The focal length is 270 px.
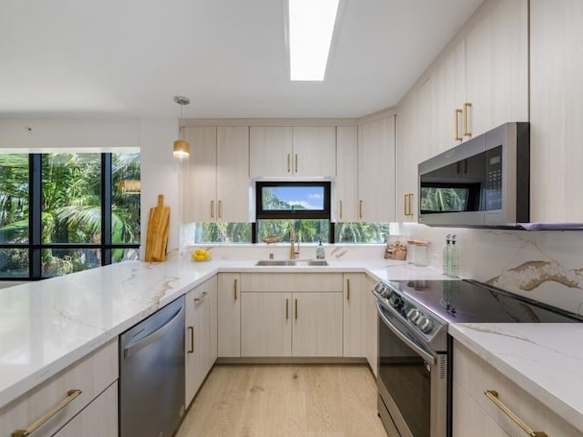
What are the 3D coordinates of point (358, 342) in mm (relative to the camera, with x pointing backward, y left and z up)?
(-2379, -596, -1095)

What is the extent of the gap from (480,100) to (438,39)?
1.85 ft

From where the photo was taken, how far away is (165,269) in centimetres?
238

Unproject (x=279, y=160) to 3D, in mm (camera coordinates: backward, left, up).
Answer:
(-2866, 128, 604)

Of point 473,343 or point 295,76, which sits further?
point 295,76

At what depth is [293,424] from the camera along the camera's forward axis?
5.67 ft

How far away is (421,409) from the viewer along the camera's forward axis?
1171 mm

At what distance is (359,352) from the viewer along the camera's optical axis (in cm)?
237

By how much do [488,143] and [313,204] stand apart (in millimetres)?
2127

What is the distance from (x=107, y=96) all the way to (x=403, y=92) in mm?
2552

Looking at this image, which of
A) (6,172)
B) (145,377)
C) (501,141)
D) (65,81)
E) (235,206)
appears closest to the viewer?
(501,141)

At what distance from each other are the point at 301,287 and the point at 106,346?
1618 mm

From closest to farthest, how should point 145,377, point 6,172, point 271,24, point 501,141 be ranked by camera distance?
1. point 501,141
2. point 145,377
3. point 271,24
4. point 6,172

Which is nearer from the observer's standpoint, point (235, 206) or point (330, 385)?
point (330, 385)

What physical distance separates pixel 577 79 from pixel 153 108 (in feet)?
9.63

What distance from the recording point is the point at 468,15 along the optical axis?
1413mm

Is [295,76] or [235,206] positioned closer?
[295,76]

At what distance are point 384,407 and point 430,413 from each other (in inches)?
26.3

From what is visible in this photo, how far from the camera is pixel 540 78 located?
97 cm

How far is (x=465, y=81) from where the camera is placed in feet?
4.79

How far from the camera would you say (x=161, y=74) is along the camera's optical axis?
80.1 inches

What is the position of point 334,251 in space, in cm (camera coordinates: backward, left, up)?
(-294, -47, -36)

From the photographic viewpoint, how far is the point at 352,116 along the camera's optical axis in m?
2.81
